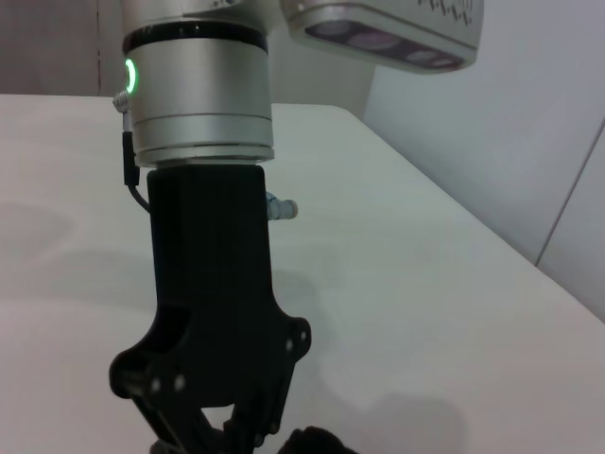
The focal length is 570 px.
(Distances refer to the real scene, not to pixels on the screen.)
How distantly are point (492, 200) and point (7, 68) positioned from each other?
1.587m

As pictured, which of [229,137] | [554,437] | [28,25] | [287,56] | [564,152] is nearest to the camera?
[229,137]

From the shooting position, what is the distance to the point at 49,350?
1.122 ft

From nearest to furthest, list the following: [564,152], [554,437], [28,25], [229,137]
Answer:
[229,137] → [554,437] → [564,152] → [28,25]

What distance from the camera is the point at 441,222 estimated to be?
0.590 metres

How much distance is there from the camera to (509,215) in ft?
2.010

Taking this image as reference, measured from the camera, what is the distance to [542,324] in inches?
18.54

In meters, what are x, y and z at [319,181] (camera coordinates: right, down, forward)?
(0.011, -0.051, 0.613)

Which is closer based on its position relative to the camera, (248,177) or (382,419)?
(248,177)

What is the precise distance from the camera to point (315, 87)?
118.3cm

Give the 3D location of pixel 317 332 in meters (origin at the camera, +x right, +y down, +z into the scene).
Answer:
(0.006, 0.073, 0.403)

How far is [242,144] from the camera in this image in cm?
22.8

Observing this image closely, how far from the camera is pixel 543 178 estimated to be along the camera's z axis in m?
0.571

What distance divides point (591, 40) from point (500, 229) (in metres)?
0.207

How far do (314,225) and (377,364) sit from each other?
0.175 m

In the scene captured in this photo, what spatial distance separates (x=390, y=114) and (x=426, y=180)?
0.160m

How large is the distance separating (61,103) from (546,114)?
1.685ft

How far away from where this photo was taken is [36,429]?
0.296 m

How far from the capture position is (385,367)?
1.274 ft

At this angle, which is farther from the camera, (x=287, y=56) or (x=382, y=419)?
(x=287, y=56)

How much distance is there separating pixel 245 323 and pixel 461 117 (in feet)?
1.694

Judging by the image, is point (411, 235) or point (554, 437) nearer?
point (554, 437)

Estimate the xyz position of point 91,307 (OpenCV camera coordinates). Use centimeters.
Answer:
(-14.3, 5.2, 37.9)
